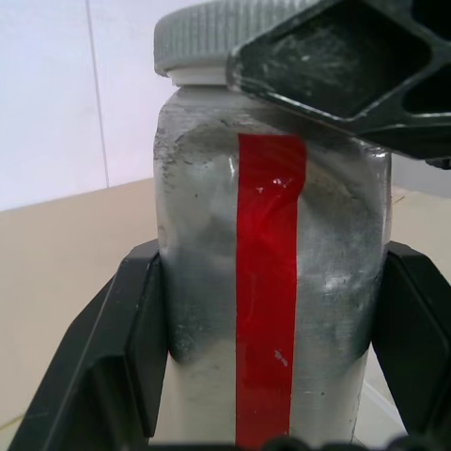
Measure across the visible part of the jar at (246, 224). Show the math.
True size ≈ 4.6 cm
Edge pixels: (158, 224), (387, 224)
Size in pixels = 387 - 158 = 229 px
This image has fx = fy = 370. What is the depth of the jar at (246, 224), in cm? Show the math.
Distance from the camera = focal length × true size / size in pixels = 370 × 4.6 / 229 = 7.4 cm
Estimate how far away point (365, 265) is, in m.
0.072
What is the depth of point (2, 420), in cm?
21.8
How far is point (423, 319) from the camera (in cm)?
6.5
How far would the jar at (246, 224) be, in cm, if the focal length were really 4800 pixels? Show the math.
Distance from the camera = focal length × true size / size in pixels = 4800 × 4.6 / 229 = 96.4 cm
